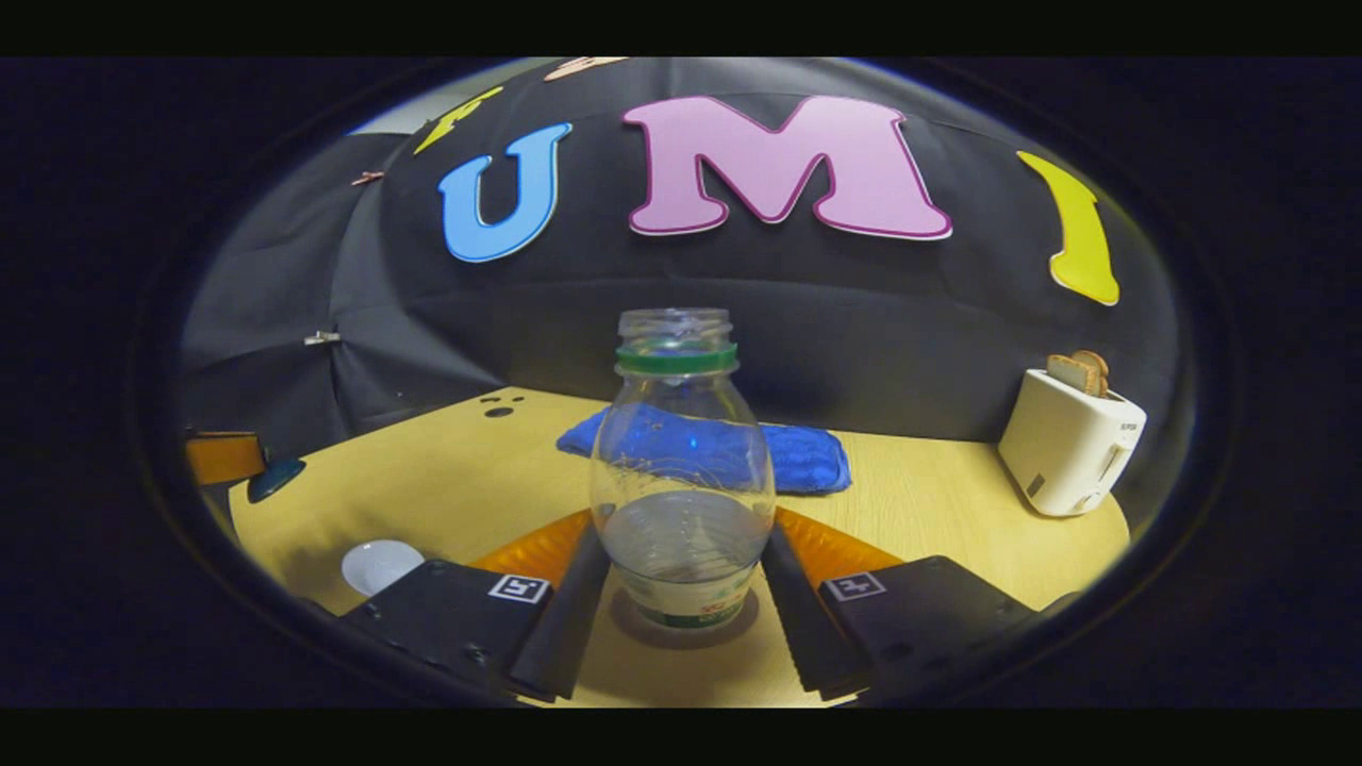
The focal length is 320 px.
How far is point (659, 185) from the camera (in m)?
0.318
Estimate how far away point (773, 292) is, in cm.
37.0
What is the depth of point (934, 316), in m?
0.299
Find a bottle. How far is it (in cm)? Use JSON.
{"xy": [683, 482], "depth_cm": 9.5}
